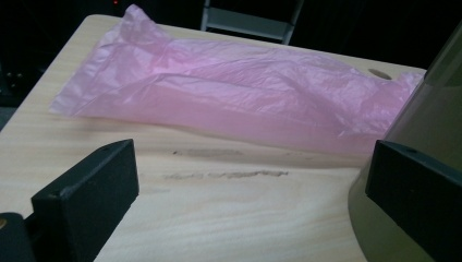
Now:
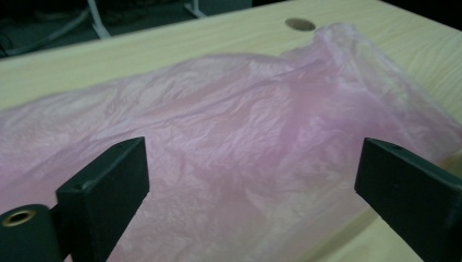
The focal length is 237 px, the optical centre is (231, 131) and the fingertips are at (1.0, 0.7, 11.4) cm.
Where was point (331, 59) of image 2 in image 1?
[408, 88]
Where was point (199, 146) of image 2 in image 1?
[317, 84]
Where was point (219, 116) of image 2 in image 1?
[331, 75]
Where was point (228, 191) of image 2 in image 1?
[324, 109]
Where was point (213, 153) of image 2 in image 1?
[322, 90]
